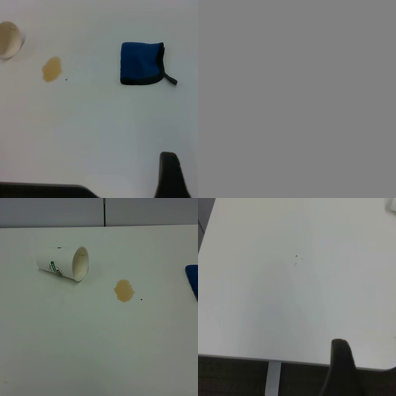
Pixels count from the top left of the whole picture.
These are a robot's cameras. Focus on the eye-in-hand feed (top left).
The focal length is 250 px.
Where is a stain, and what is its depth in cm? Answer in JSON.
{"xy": [52, 69], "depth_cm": 61.7}
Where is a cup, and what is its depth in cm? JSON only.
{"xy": [6, 39], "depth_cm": 64.1}
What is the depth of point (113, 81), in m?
0.589
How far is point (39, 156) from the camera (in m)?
0.499
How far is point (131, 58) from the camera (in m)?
0.609
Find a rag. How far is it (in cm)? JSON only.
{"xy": [141, 63], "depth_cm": 60.0}
